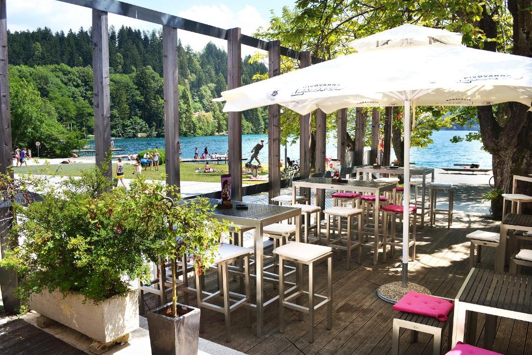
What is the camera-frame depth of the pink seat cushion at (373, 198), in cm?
633.0
